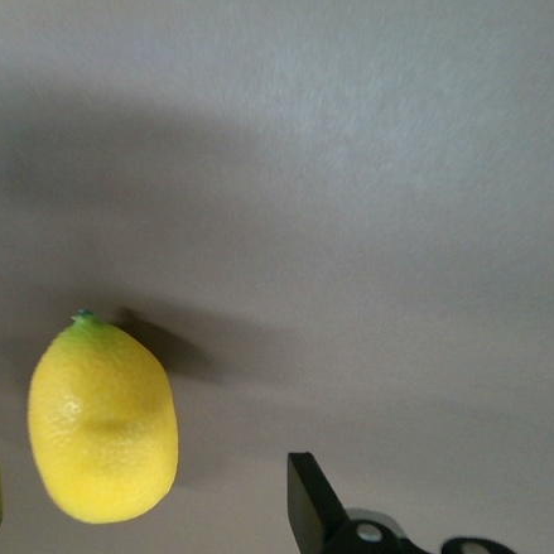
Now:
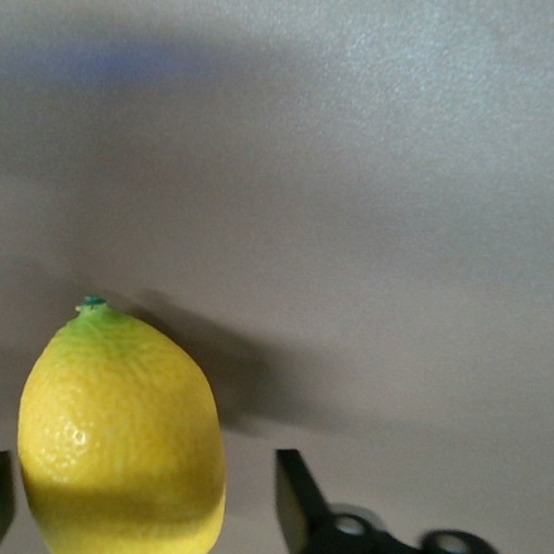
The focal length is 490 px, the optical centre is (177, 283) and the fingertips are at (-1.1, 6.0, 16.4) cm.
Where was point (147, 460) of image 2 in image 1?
[122, 418]
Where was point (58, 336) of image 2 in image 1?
[59, 337]
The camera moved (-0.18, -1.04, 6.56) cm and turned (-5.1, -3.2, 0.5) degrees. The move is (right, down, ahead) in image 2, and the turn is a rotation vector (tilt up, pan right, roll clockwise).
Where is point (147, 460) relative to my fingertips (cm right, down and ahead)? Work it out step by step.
Same point in image 1: (122, 418)
Lens distortion: small
Without the rotation = (122, 418) rotated by (5.1, 3.2, -0.5) degrees = (151, 372)
Disparity in y = 372 - 460 = -88 px
Pixels from centre = 372 - 283 = 89 px
Depth = (focal length × move down - pixels from centre × move ahead) / disparity = (490 × (-1.04) - 89 × 6.56) / (-88) = (-509.6 - 583.84) / (-88) = -1093.44 / (-88) = 12.4 cm
Right of the camera = (x - centre x) × depth / focal length = (147 - 177) × 12.4 / 490 = -0.8 cm
Down from the camera = (y - centre y) × depth / focal length = (460 - 283) × 12.4 / 490 = 4.5 cm
From the fingertips = (right, down, depth) - fingertips = (-0.8, 4.5, 12.4) - (-1.1, 6.0, 16.4) = (0.3, -1.5, -4.0) cm
Between the fingers? no
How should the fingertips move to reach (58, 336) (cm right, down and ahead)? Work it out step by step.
Same point in image 1: (59, 337)
Lens distortion: small
Without the rotation = (59, 337) rotated by (5.1, 3.2, -0.5) degrees = (88, 294)
Disparity in y = 294 - 336 = -42 px
Pixels from centre = 294 - 283 = 11 px
Depth = (focal length × move down - pixels from centre × move ahead) / disparity = (490 × (-1.04) - 11 × 6.56) / (-42) = (-509.6 - 72.16) / (-42) = -581.76 / (-42) = 13.9 cm
Right of the camera = (x - centre x) × depth / focal length = (58 - 177) × 13.9 / 490 = -3.4 cm
Down from the camera = (y - centre y) × depth / focal length = (336 - 283) × 13.9 / 490 = 1.5 cm
From the fingertips = (right, down, depth) - fingertips = (-3.4, 1.5, 13.9) - (-1.1, 6.0, 16.4) = (-2.3, -4.5, -2.5) cm
Between the fingers? no
